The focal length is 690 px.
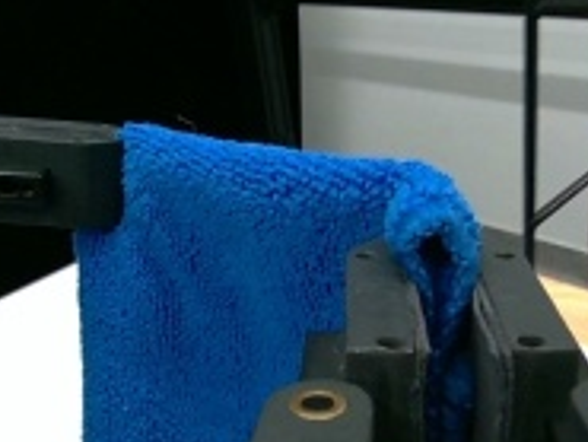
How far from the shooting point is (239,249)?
157 mm

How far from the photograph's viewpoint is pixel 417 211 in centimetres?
9.7

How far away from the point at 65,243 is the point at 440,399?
66.48 inches

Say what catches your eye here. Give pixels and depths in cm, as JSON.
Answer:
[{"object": "blue cloth", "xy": [201, 310], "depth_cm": 17.3}]

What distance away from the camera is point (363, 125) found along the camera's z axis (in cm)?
193.3

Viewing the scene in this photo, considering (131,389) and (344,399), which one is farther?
(131,389)

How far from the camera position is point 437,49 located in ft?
5.501

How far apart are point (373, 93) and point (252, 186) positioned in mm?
1766

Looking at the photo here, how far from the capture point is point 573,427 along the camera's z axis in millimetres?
65

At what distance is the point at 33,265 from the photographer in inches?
64.49

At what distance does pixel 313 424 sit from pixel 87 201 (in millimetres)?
135

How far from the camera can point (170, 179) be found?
0.574 feet

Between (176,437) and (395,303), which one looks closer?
(395,303)

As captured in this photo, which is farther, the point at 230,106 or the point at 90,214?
the point at 230,106

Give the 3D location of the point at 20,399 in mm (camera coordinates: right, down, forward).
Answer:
(-186, 123, 492)

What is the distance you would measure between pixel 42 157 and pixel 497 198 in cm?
162.6

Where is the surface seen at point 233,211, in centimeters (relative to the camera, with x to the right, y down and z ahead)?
(-1.3, -0.2, 15.7)

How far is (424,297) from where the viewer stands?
9.3 cm
